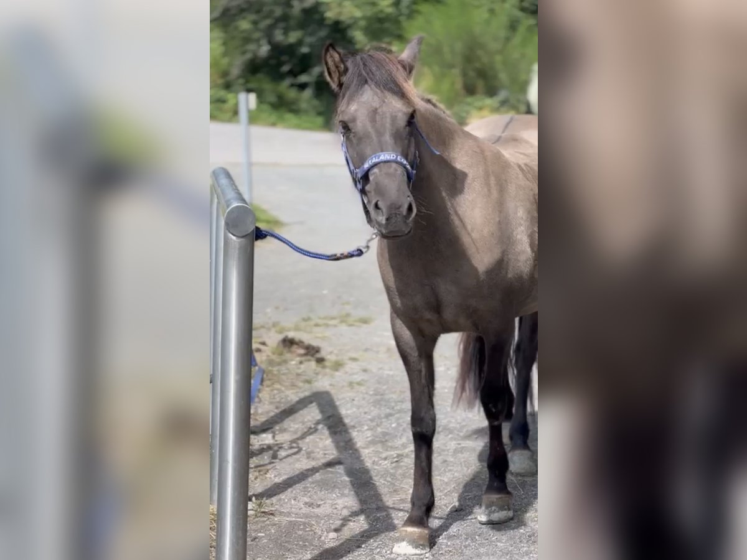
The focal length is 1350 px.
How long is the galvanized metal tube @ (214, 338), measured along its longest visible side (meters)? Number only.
1.01
